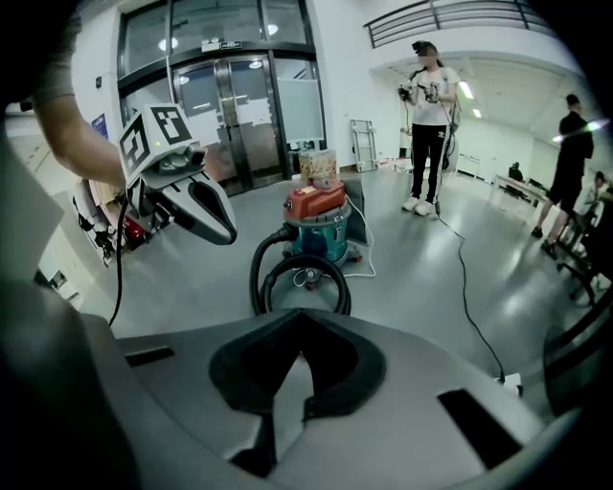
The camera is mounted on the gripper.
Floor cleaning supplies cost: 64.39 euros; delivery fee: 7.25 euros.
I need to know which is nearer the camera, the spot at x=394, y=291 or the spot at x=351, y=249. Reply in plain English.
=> In this photo, of the spot at x=394, y=291 and the spot at x=351, y=249, the one closer to the camera is the spot at x=394, y=291.
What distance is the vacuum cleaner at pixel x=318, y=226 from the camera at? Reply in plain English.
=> Relative to the camera, the vacuum cleaner at pixel x=318, y=226 sits at a depth of 580 mm.
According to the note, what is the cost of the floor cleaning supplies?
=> The floor cleaning supplies cost 64.39 euros.
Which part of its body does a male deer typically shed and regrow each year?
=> Its antlers
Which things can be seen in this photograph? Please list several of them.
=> Vacuum cleaner, glass doors, people, gripper, stepladder, cables
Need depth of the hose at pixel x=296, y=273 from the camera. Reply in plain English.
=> From where the picture was taken, the hose at pixel x=296, y=273 is about 819 mm away.
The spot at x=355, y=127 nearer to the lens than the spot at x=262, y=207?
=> no
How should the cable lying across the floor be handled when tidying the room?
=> Unplug it first, then coil it loosely
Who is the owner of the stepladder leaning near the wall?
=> The photo cannot show who owns it
